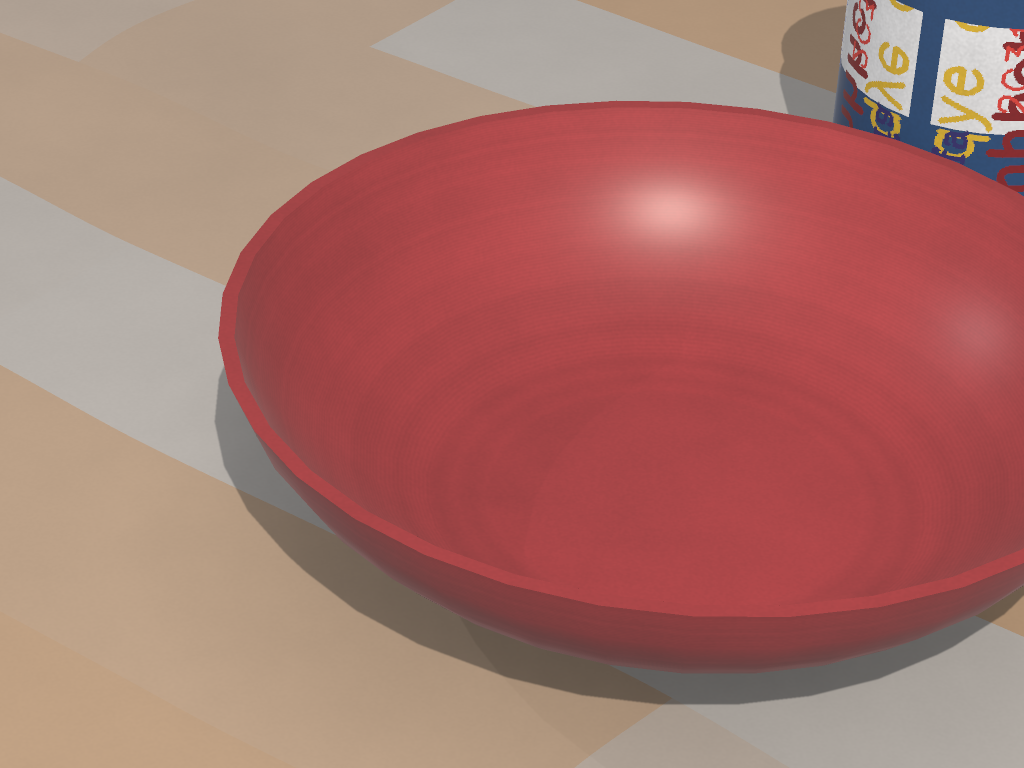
the point at <379, 201> distance from viewpoint (centimetres): 54.3
point-to-point distance the point at <281, 208>–the bowl at <652, 379> (centimetres): 8.7
range the point at <964, 205> to the point at <379, 201> (centimetres): 12.2
depth of the point at <75, 170> (centimetres): 62.3
depth reading for the bowl at <652, 379> (centimetres): 55.0
